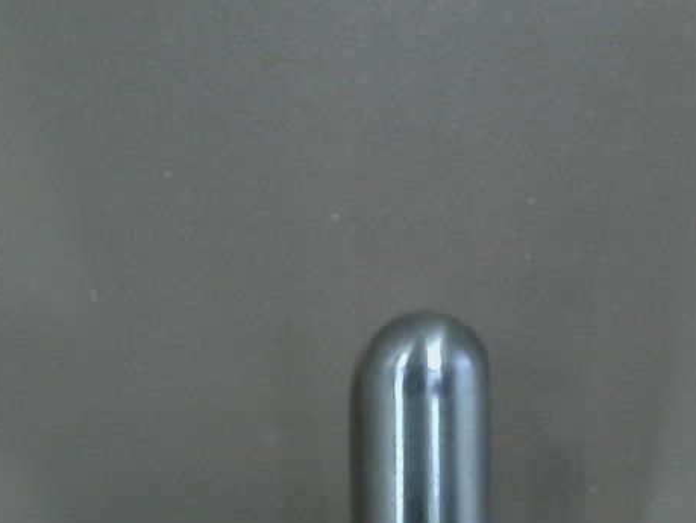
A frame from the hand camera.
distance camera the spot at pixel column 258, row 259
A rough figure will do. Answer in a sentence.
Answer: It's about 6 inches away.
what is distance of the spot at pixel column 203, row 217 to the camera
A rough figure will do. Answer in a sentence.
Answer: I'd estimate 6 inches.
For the log: distance between the spot at pixel column 543, row 11 and the spot at pixel column 14, row 194? A rough figure will do. Tell me briefly.
Answer: 4 inches or so.
Work out how far the spot at pixel column 502, row 414 is from the camera's viewpoint. A rough figure will do. Tell me briefly.
Answer: Around 6 inches.
